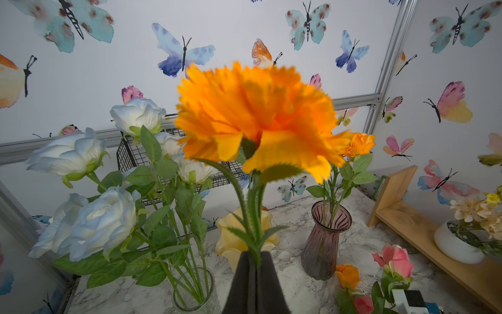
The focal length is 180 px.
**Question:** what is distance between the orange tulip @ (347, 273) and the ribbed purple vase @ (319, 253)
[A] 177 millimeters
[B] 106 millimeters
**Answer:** B

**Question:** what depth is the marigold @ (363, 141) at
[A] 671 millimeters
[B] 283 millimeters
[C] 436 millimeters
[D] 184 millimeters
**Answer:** C

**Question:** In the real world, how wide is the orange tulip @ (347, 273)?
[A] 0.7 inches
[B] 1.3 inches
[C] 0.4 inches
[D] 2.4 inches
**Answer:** D

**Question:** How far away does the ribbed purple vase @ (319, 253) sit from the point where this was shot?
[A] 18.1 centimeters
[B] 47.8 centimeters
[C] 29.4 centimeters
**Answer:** B

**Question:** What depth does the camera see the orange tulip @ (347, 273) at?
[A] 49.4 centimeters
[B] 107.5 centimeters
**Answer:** A

